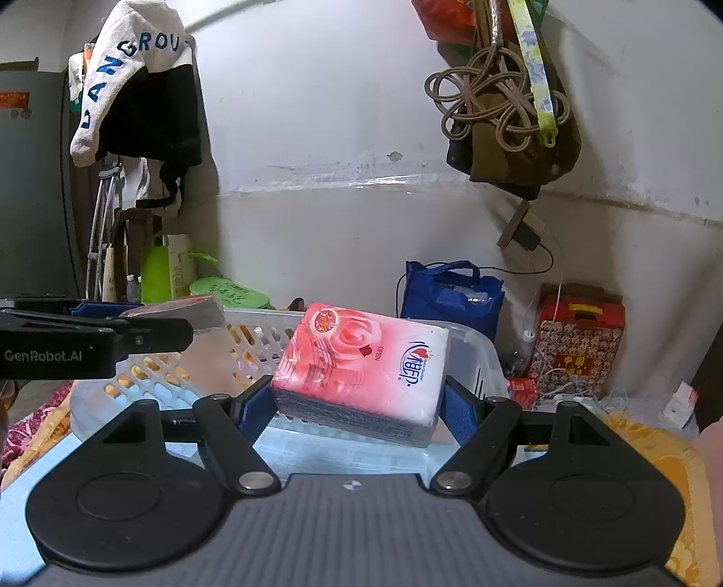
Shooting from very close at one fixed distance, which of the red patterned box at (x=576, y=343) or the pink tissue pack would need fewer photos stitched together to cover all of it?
the pink tissue pack
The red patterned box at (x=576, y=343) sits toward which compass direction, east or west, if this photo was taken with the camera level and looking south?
west
